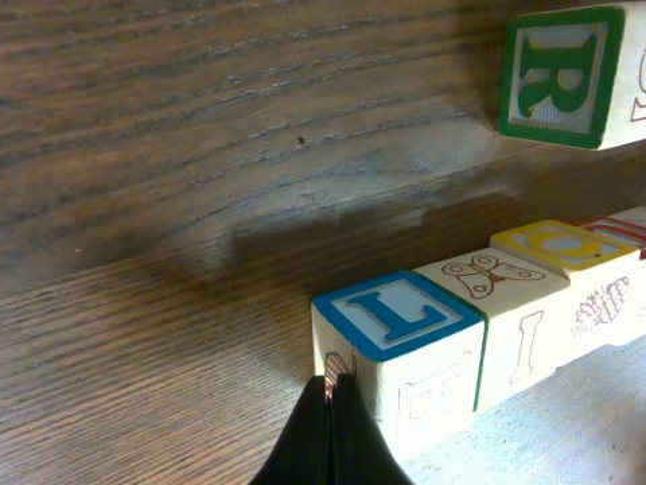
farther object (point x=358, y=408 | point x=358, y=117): point x=358, y=117
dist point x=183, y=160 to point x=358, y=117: 4.0 cm
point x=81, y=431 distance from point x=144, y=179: 5.5 cm
